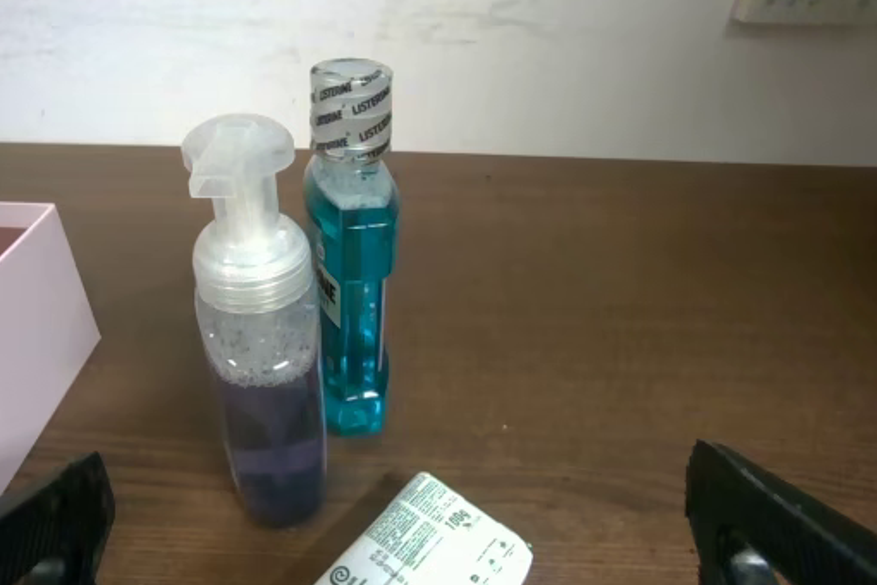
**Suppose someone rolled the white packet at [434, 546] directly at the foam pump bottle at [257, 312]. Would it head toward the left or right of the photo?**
left

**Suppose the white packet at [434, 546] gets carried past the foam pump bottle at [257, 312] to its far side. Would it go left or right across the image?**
left

